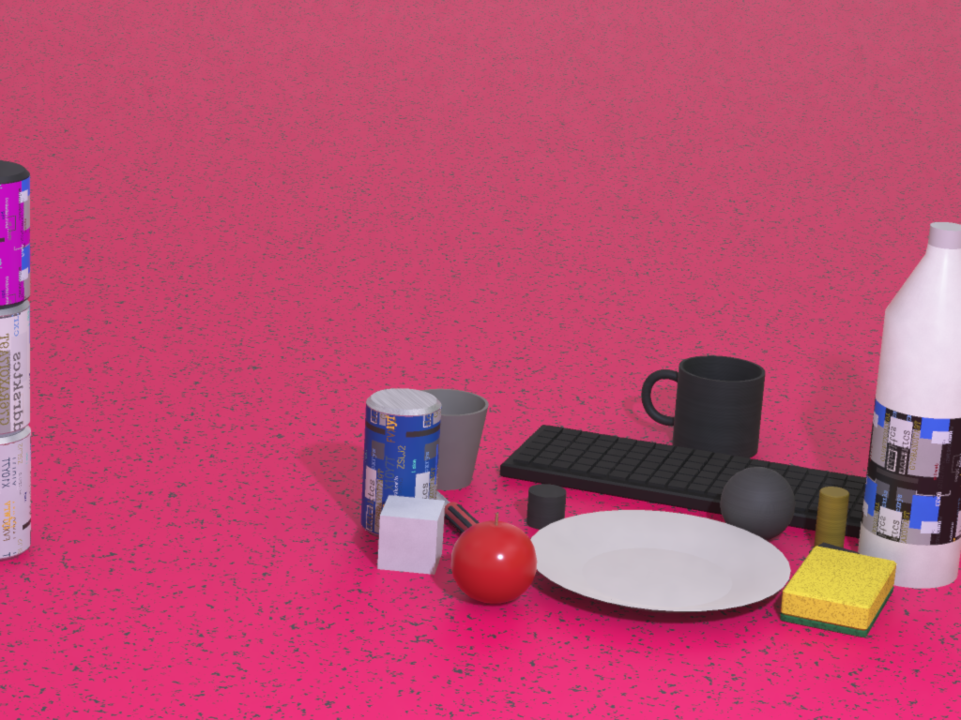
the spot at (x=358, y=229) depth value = 3.1 m
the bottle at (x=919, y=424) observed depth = 2.0 m
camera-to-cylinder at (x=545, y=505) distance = 2.1 m
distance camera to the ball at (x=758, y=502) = 2.0 m
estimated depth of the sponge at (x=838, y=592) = 1.9 m
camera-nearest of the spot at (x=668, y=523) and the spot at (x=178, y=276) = the spot at (x=668, y=523)
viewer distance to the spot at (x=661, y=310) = 2.8 m
